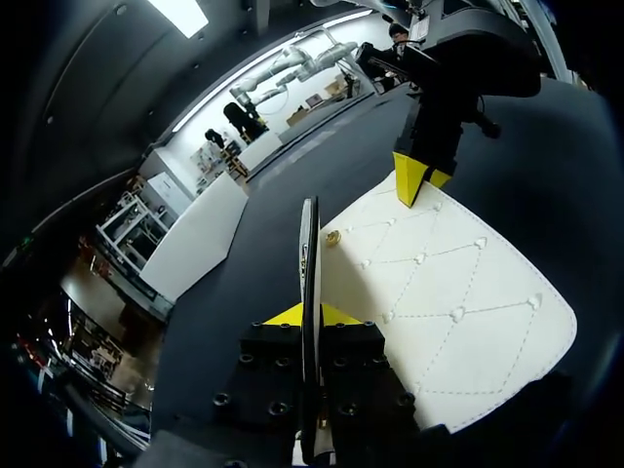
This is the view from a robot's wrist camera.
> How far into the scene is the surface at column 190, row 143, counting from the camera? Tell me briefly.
The surface at column 190, row 143 is at a depth of 4647 mm.
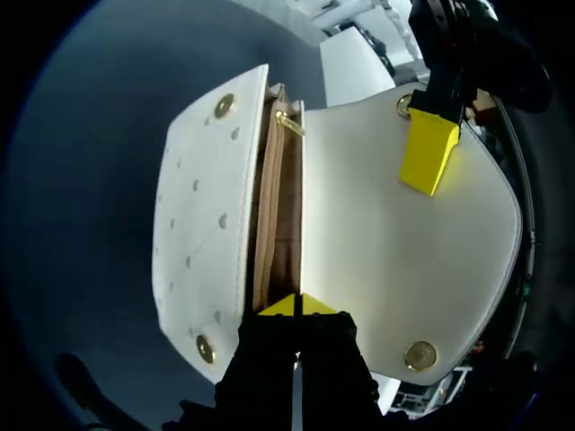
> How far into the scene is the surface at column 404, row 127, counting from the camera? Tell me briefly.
The surface at column 404, row 127 is at a depth of 89 mm.
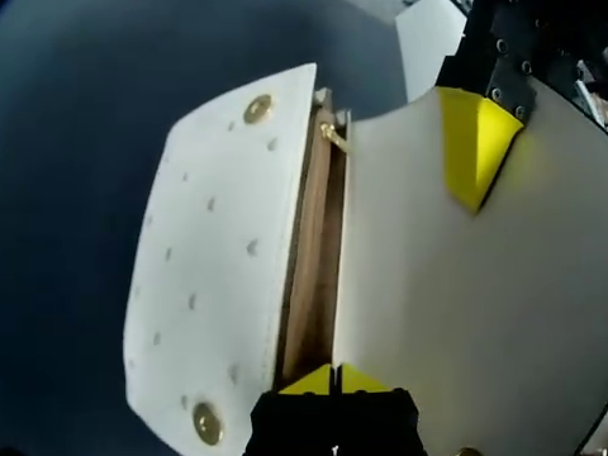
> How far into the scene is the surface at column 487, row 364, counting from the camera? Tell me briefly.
The surface at column 487, row 364 is at a depth of 61 mm.
